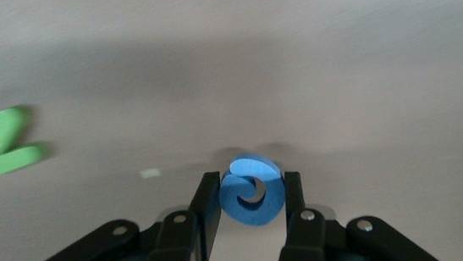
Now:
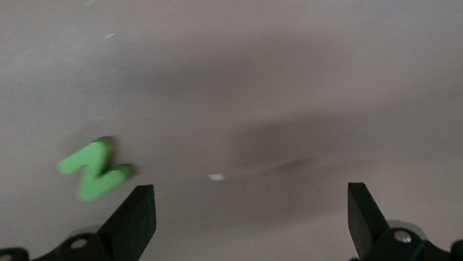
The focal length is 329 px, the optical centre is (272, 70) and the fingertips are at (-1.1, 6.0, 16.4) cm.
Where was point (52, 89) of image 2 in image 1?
out of view
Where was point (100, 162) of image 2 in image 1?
[8, 135]
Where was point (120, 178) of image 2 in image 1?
[31, 157]
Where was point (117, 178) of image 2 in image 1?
[26, 157]
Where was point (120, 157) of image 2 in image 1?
[36, 133]
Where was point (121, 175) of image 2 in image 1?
[33, 154]
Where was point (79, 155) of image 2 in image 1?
out of view
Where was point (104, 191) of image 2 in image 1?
[6, 170]
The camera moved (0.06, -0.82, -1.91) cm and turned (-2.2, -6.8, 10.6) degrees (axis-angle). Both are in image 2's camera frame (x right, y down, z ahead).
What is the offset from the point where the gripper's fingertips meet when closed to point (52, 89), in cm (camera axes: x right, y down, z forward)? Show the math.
Match in image 1: out of view, so can't triangulate
Depth ≈ 19.7 cm
Right of the camera ≈ -13.4 cm
Down from the camera ≈ 1.2 cm
From the fingertips = (right, down, depth) - fingertips = (-13.4, 1.2, 19.7) - (-1.1, 6.0, 16.4) = (-12.3, -4.8, 3.3) cm
Would the fingertips close on that exact spot? no
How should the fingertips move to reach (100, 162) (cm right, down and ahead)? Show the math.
Match in image 1: (8, 135)
Lens distortion: small
Corrected for the turn = (8, 135) rotated by (2.2, 6.8, -10.6) degrees = (82, 157)
Disparity in x = 82 - 100 = -18 px
Pixels from centre = 82 - 272 = -190 px
Depth = (focal length * move right - pixels from centre * move ahead) / disparity = (329 * 0.06 - (-190) * (-1.91)) / (-18) = (19.74 - 362.9) / (-18) = -343.16 / (-18) = 19.1 cm
Right of the camera = (x - centre x) * depth / focal length = (100 - 272) * 19.1 / 329 = -10.0 cm
Down from the camera = (y - centre y) * depth / focal length = (162 - 70) * 19.1 / 329 = 5.3 cm
From the fingertips = (right, down, depth) - fingertips = (-10.0, 5.3, 19.1) - (-1.1, 6.0, 16.4) = (-8.9, -0.7, 2.7) cm
Would the fingertips close on that exact spot? no
